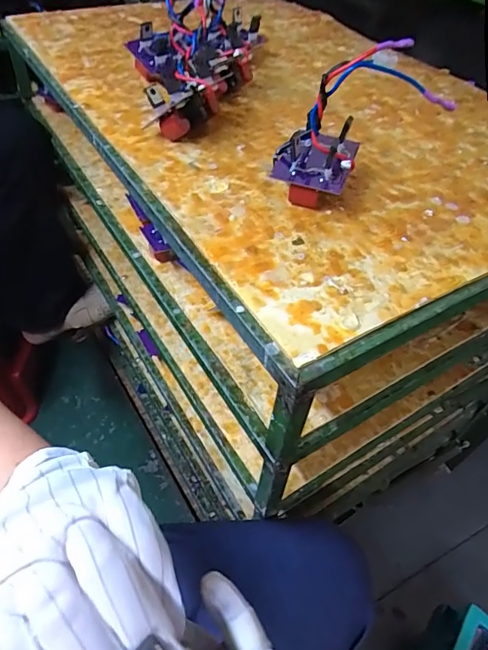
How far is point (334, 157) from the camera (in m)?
0.35
